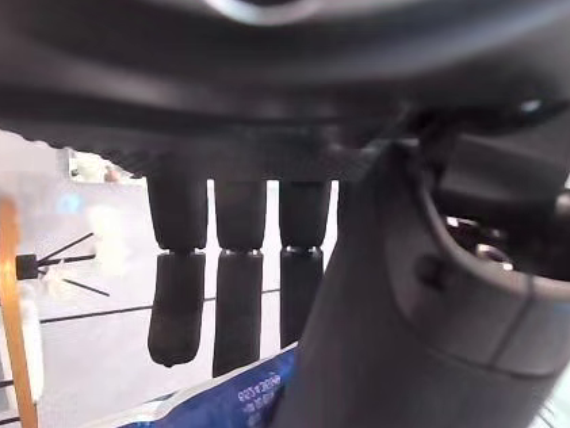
1. Tell me how far into the scene the spot at pixel (244, 354) sits, measured from the camera. Report lengths in millimeters.
147 millimeters.
2. How far away from the viewer does the spot at pixel (142, 77) sit? Report lengths in millimeters.
50 millimeters.
3. Which one is less deep in the scene, the spot at pixel (30, 160) or the spot at pixel (297, 77)?
The spot at pixel (297, 77).
4. Determine the distance from the spot at pixel (297, 77) to the spot at pixel (142, 77). Report lengths in millimeters.
18 millimeters.
5. Are the camera and the spot at pixel (172, 171) separated by more than 200 millimeters?
No.
